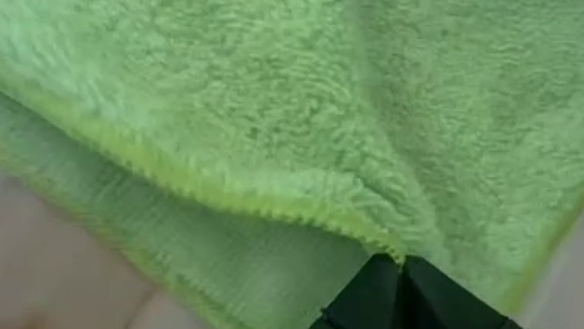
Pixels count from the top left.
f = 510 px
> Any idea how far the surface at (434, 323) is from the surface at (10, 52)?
10.9 centimeters
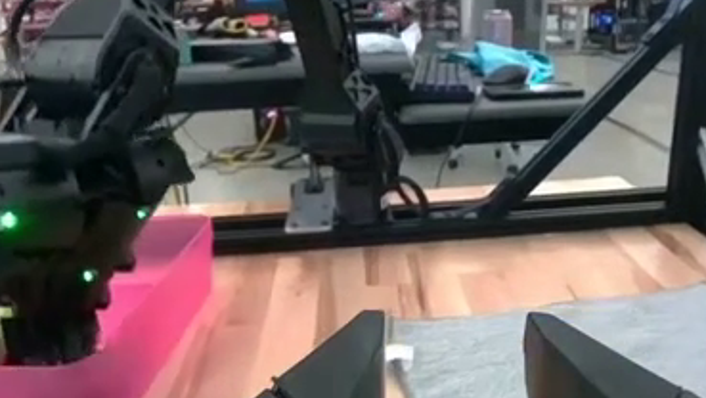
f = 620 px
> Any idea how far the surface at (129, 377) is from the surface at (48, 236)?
12.4 centimeters
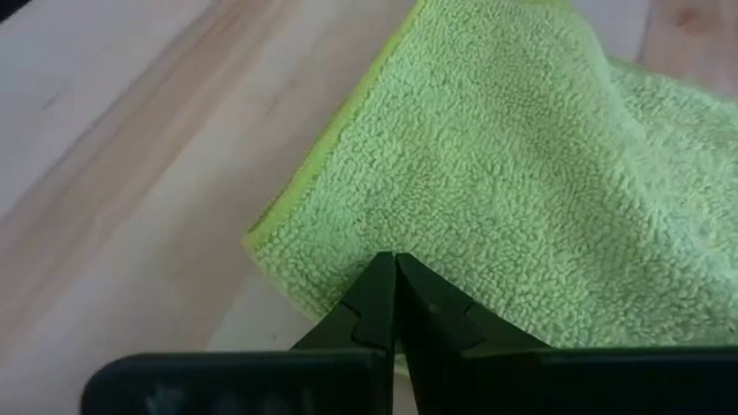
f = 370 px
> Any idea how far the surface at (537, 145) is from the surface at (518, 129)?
0.8 centimeters
